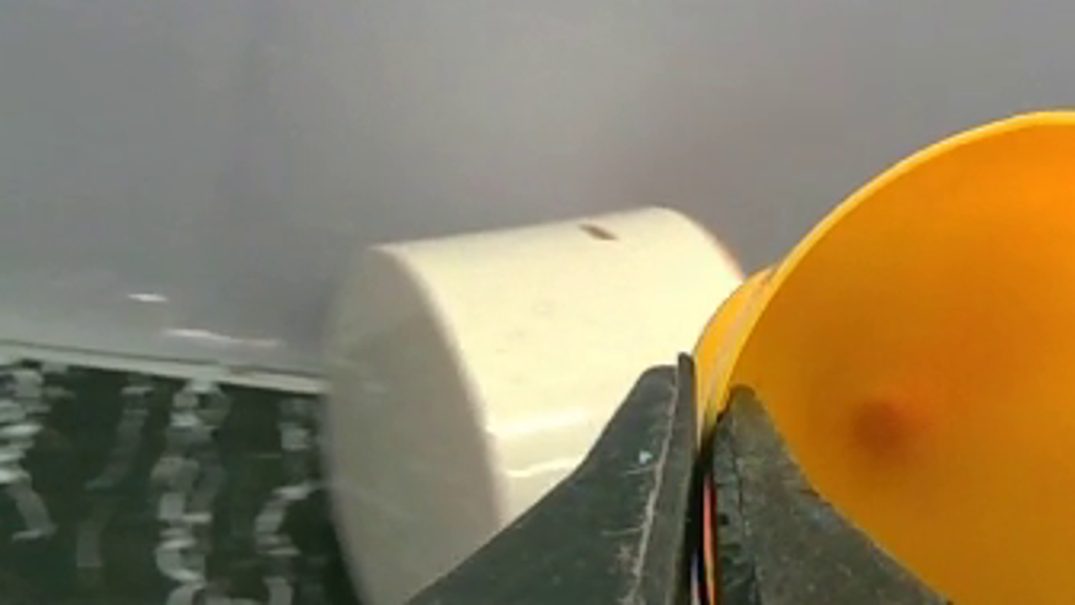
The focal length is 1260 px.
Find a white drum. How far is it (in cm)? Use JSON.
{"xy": [487, 379], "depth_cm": 54.9}
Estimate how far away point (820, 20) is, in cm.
71.8
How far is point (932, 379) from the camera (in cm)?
19.5
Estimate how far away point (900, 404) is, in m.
0.20
